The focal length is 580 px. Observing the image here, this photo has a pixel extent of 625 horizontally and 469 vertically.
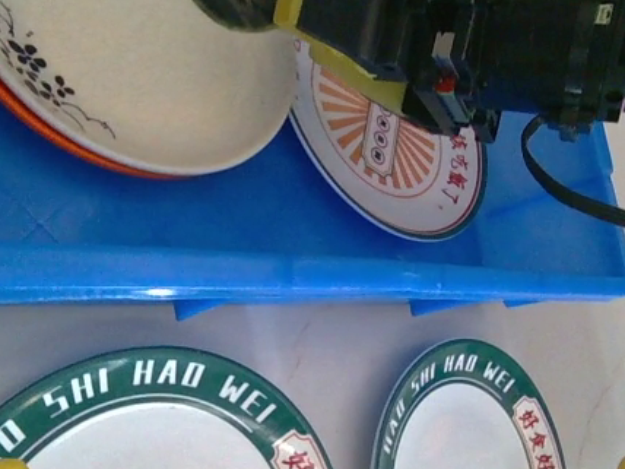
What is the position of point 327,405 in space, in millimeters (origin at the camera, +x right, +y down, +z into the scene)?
(8, 88, 292)

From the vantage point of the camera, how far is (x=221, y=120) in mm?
268

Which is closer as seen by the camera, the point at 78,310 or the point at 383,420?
the point at 78,310

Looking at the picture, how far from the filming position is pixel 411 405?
314 mm

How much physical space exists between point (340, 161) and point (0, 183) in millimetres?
174

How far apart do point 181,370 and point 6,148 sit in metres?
0.112

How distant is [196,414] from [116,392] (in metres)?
0.037

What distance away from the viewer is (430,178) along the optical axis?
1.236ft

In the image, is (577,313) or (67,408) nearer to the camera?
(67,408)

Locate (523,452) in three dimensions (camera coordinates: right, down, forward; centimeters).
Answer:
(14.0, 14.4, 37.0)

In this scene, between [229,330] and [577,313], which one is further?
[577,313]

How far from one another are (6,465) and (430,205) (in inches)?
12.07

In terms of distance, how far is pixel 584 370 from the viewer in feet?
1.504

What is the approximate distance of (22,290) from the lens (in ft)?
0.429

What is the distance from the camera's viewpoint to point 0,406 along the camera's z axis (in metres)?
0.188

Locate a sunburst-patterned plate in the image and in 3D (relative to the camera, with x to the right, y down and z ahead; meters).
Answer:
(408,143), at (0.061, -0.058, 0.374)

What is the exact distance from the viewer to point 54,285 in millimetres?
135

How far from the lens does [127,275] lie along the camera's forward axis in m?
0.147
